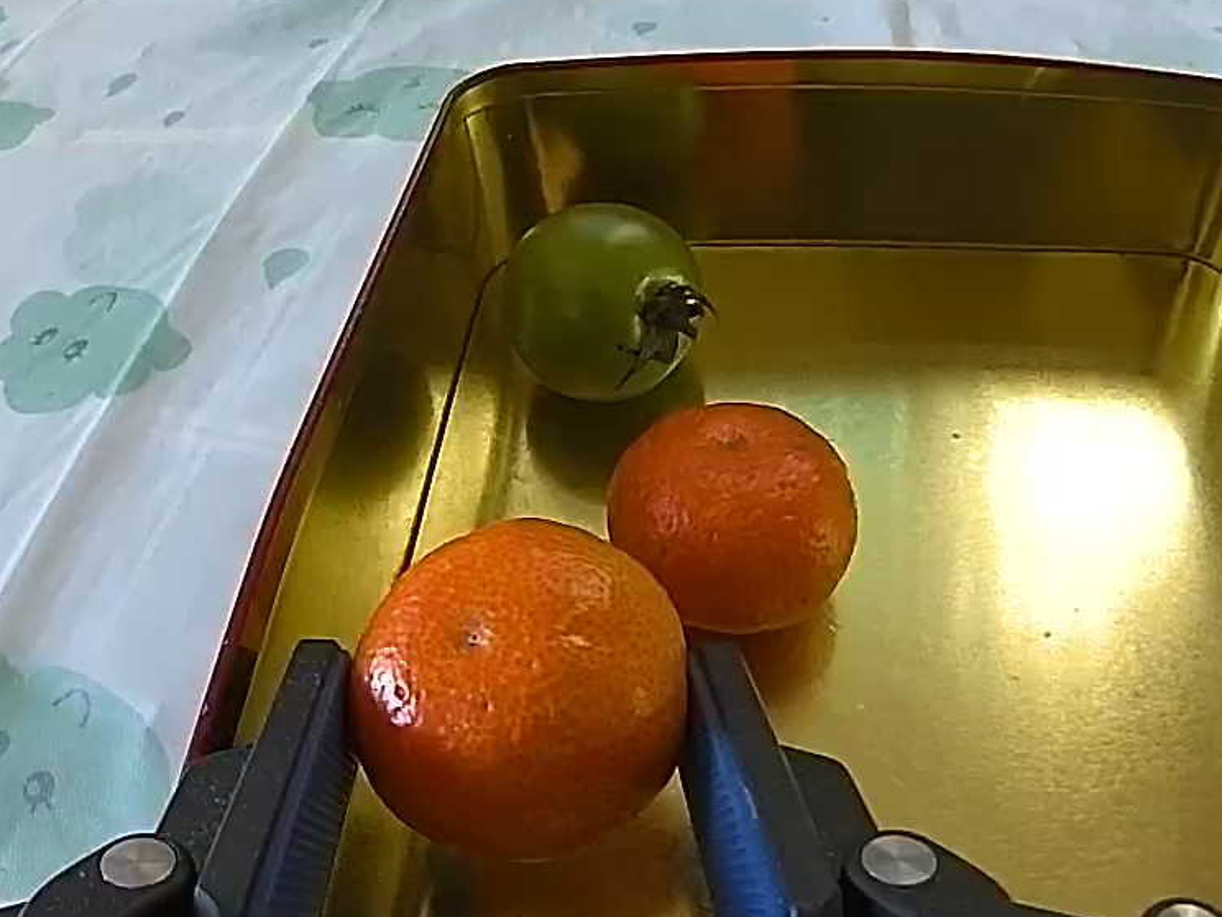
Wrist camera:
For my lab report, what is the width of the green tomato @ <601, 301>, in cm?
3.5
